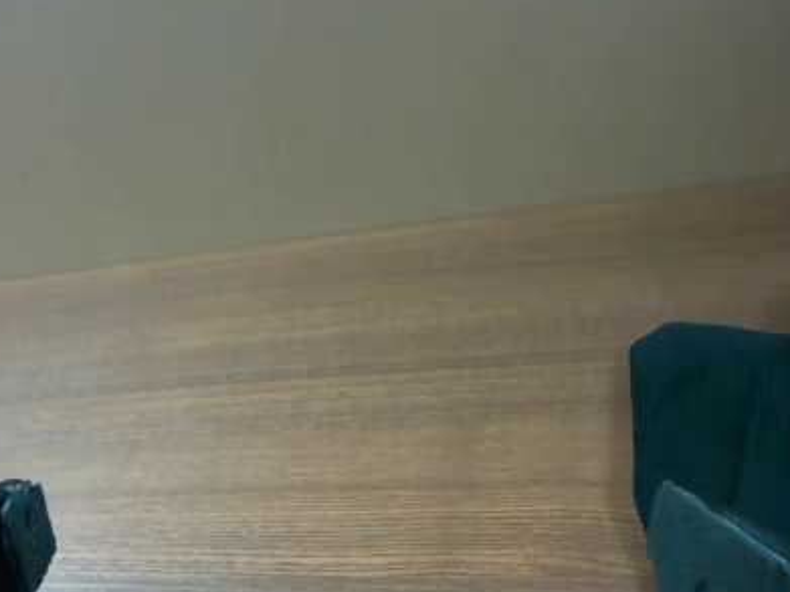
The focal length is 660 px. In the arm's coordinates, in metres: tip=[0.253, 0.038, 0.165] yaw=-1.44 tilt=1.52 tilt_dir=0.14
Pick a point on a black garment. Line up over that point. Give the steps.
Black garment: at (734, 429)
Going straight down, the gripper lands: below the image
Gap right in the image ≈ 0.142 m
Gap up in the image ≈ 0.157 m
Image right, in the arm's axes = (cos(yaw), sin(yaw)) = (cos(-1.44), sin(-1.44)) = (0.130, -0.991)
Image up, in the arm's axes = (-sin(yaw), cos(yaw)) = (0.991, 0.130)
Move = gap right · image right + gap up · image up = 0.142 · (0.130, -0.991) + 0.157 · (0.991, 0.130) = (0.174, -0.120) m
Goal = tip + move = (0.253, 0.038) + (0.174, -0.120) = (0.427, -0.082) m
Distance to move = √(0.174² + (-0.120)²) = 0.211 m
Lined up already (within 0.02 m)? 0.211 ≥ 0.02, so no
